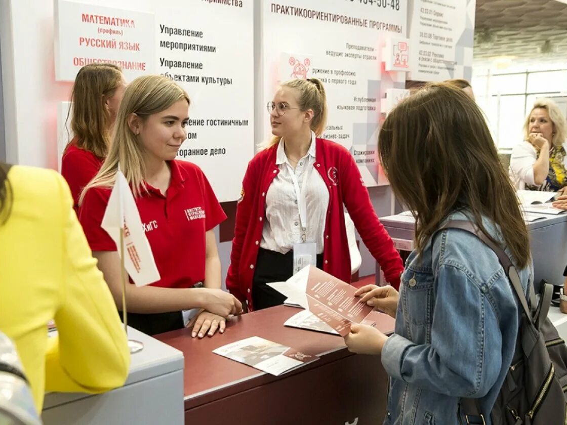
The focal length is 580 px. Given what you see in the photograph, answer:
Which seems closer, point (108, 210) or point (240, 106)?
point (108, 210)

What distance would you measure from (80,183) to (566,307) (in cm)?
218

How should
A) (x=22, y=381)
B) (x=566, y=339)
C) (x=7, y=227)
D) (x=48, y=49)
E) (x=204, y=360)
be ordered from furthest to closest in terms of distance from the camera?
(x=48, y=49) → (x=566, y=339) → (x=204, y=360) → (x=7, y=227) → (x=22, y=381)

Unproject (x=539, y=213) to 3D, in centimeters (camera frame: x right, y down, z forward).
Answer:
(124, 1, 282)

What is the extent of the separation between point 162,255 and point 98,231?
0.71 ft

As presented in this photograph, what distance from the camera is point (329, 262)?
262 centimetres

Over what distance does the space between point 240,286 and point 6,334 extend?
6.42ft

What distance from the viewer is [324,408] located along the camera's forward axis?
159 centimetres

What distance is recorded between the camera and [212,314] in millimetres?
1757

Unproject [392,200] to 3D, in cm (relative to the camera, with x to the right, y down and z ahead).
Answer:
(102, -12, 541)

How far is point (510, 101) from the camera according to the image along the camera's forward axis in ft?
53.6

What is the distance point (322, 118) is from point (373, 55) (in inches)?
88.7

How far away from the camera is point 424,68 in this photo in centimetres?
536

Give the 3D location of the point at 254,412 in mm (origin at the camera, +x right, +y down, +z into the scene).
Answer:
(-70, 490, 1413)

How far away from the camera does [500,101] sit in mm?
16463

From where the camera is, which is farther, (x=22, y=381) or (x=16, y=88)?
(x=16, y=88)

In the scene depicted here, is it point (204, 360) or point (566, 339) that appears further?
point (566, 339)

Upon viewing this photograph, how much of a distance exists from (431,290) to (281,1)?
3.33m

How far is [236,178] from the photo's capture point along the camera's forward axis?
3916 millimetres

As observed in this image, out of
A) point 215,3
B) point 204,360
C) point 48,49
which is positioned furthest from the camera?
point 215,3

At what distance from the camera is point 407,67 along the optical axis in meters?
5.13

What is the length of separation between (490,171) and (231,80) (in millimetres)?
2807

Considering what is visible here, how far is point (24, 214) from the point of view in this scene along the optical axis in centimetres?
74
